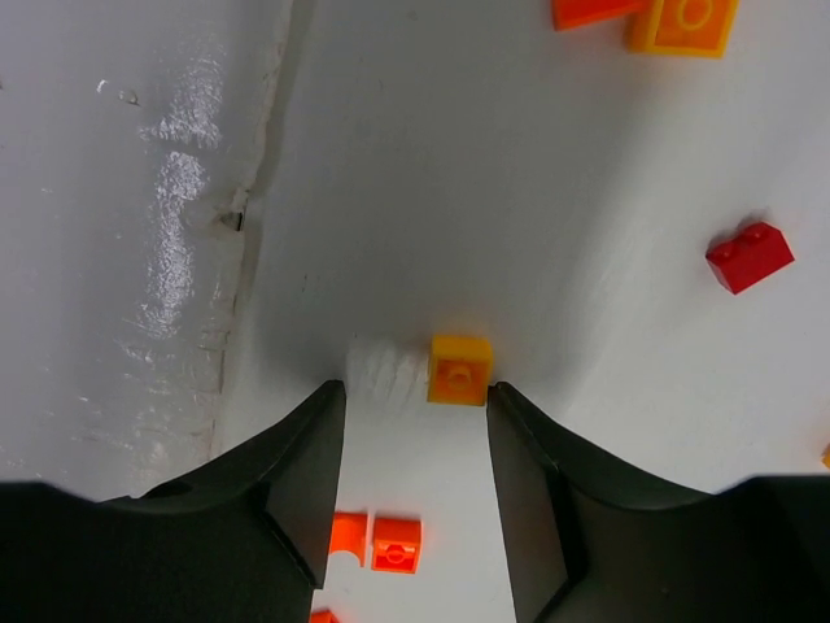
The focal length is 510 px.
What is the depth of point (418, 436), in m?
0.158
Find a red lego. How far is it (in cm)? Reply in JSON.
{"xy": [745, 260], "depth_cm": 12.5}
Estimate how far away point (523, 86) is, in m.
0.112
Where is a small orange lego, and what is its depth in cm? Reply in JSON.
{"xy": [396, 539], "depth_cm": 17.3}
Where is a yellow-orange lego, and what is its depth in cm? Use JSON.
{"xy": [459, 360], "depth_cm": 13.7}
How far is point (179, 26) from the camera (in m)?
0.103
